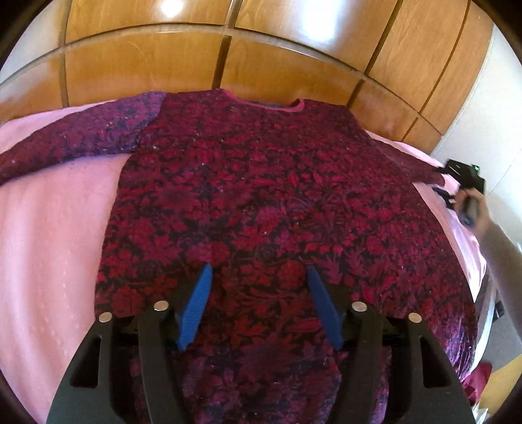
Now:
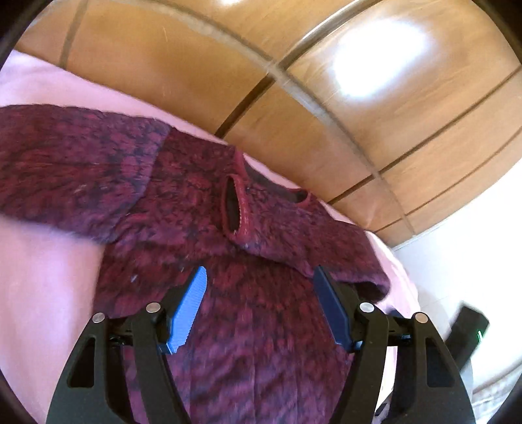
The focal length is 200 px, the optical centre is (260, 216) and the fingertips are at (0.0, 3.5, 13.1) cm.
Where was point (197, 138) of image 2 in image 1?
[189, 92]
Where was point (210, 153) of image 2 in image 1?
[202, 95]
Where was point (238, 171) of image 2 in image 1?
[230, 99]
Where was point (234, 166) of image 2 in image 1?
[225, 97]
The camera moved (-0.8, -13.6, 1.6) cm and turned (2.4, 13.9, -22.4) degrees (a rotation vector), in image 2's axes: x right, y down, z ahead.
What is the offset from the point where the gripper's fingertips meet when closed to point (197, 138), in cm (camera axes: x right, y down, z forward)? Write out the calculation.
Same point in image 1: (189, 92)
Lens distortion: too large to triangulate
Estimated depth ≈ 25.4 cm
Right of the camera ≈ -8.8 cm
Down from the camera ≈ -10.8 cm
From the fingertips = (right, down, depth) − fingertips = (-8.8, -10.8, 25.4) − (0.0, 3.5, 13.1) = (-8.8, -14.3, 12.3) cm
Would closing now pinch that exact spot? no
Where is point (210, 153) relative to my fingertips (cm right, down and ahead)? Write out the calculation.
Same point in image 1: (202, 95)
Lens distortion: too large to triangulate
Estimated depth ≈ 25.5 cm
Right of the camera ≈ -6.8 cm
Down from the camera ≈ -8.5 cm
From the fingertips = (right, down, depth) − fingertips = (-6.8, -8.5, 25.5) − (0.0, 3.5, 13.1) = (-6.8, -12.0, 12.4) cm
Would closing now pinch that exact spot? no
